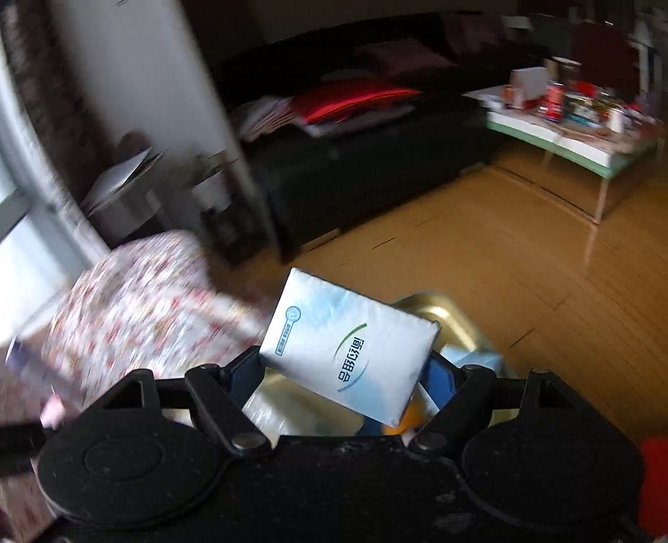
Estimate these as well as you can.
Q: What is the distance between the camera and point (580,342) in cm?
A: Depth: 59.4 cm.
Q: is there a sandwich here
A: Nope
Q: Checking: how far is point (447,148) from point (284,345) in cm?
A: Around 119.6 cm, point to point.
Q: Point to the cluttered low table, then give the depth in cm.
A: (564,121), 81.5 cm
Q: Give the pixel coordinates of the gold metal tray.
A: (434,309)
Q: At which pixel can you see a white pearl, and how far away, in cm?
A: There isn't a white pearl in this view.
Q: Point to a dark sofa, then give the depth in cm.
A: (355,167), 99.8 cm
